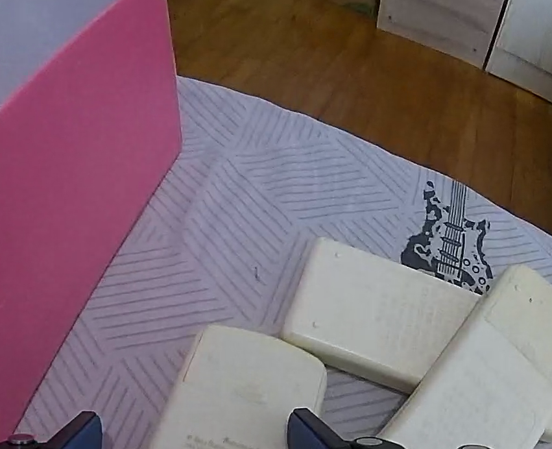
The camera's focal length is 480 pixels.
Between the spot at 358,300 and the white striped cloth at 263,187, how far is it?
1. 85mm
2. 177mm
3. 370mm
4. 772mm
1.
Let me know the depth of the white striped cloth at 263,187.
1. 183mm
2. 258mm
2.
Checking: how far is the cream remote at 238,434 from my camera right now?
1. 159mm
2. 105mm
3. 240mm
1.
